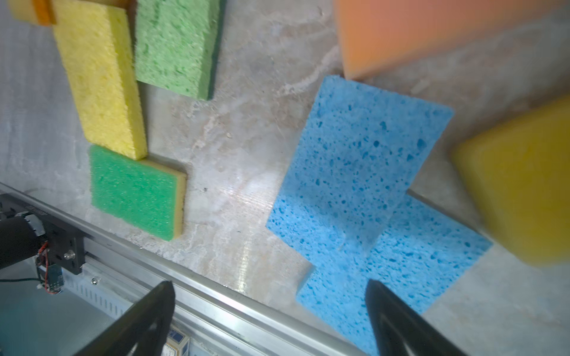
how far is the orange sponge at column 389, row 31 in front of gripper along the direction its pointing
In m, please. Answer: approximately 0.064 meters
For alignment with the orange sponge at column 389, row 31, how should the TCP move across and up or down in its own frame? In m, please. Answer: right by 0.065 meters and up by 0.105 meters
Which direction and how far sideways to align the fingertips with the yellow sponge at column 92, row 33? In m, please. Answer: left by 0.139 meters
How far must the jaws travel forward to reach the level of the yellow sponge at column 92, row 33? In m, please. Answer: approximately 0.131 meters
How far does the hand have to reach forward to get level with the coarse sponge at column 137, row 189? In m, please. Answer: approximately 0.119 meters
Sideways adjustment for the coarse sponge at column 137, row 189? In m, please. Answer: left by 0.134 meters
